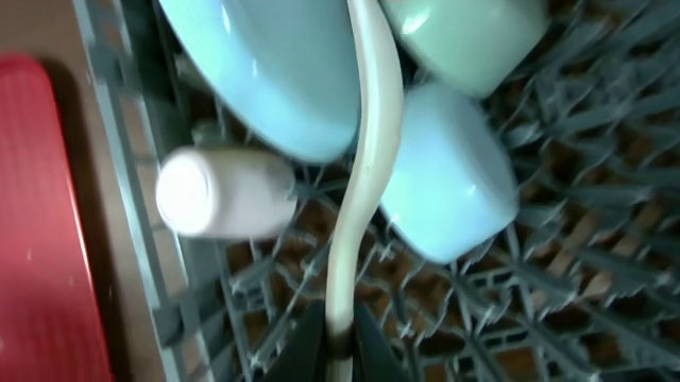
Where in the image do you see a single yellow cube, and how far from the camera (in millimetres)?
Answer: I can't tell, because I don't see any single yellow cube.
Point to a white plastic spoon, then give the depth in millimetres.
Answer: (366,181), 80 mm
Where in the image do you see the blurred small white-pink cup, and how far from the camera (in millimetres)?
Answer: (222,191), 219 mm
